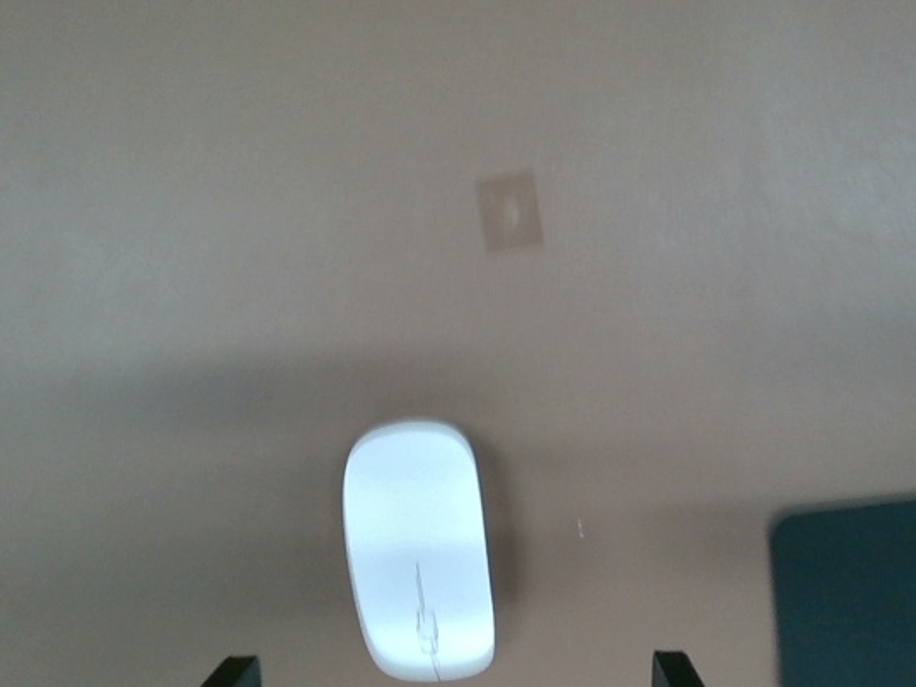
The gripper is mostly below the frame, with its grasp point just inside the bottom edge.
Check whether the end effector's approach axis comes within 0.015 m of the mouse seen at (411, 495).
No.
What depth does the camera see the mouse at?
0.274 m.
